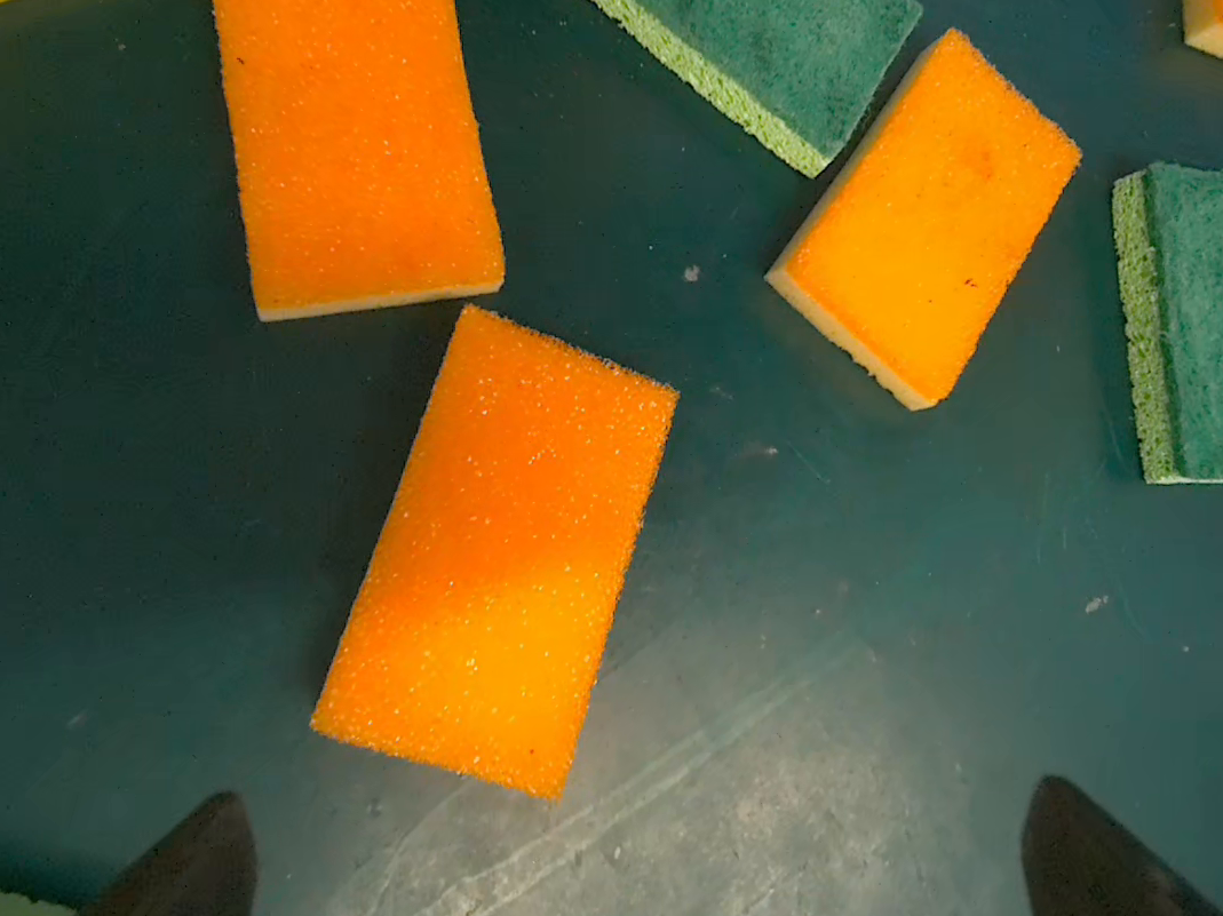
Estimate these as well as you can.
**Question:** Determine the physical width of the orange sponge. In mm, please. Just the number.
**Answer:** 67

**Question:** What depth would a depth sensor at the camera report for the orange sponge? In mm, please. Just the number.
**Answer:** 214

